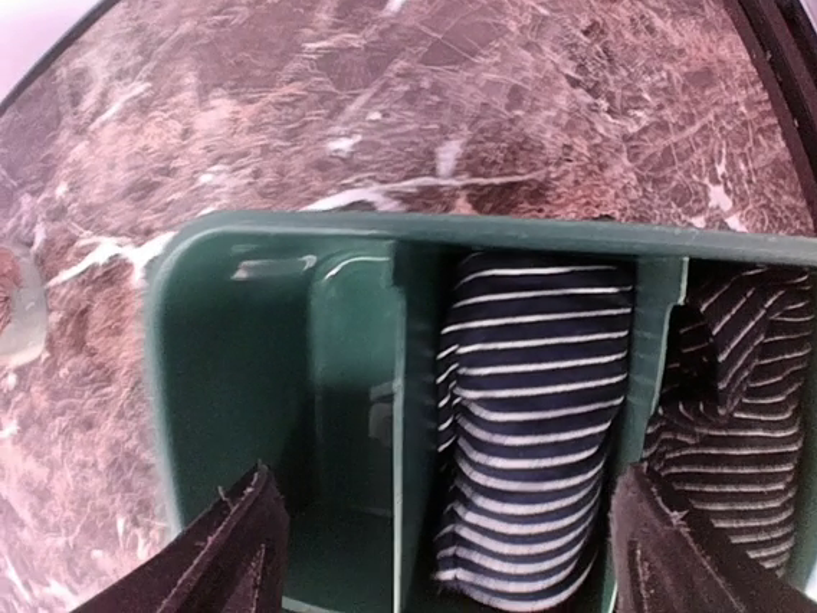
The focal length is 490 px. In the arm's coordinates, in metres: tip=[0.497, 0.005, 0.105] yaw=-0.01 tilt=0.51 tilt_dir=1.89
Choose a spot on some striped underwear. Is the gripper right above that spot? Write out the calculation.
Striped underwear: pixel (535, 335)
Where the gripper would land: (466, 475)
Gap right in the picture: about 0.017 m
Gap up in the picture: about 0.037 m
Picture right, in the arm's axes = (cos(yaw), sin(yaw)) = (cos(-0.01), sin(-0.01)) = (1.000, -0.010)
Picture up, in the arm's axes = (-sin(yaw), cos(yaw)) = (0.010, 1.000)
Move = gap right * picture right + gap up * picture up = 0.017 * (1.000, -0.010) + 0.037 * (0.010, 1.000) = (0.017, 0.037) m
Goal = tip + move = (0.497, 0.005) + (0.017, 0.037) = (0.514, 0.042) m
Length of the move = sqrt(0.017^2 + 0.037^2) = 0.041 m
Lined up (within 0.02 m)? 0.041 >= 0.02, so no
